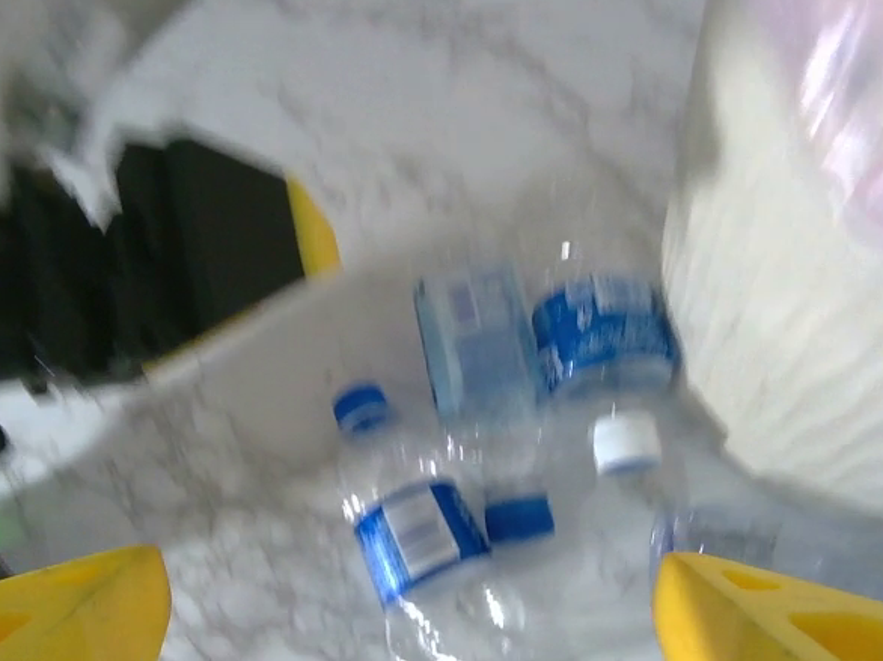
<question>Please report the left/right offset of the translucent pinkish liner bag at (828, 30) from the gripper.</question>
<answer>Right 76 mm.</answer>
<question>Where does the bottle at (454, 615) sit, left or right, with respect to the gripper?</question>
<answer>Right.</answer>
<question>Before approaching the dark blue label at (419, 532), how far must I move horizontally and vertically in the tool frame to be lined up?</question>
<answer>Right 3 mm, down 112 mm.</answer>
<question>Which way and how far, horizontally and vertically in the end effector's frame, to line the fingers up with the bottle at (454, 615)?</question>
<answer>Right 21 mm, down 174 mm.</answer>
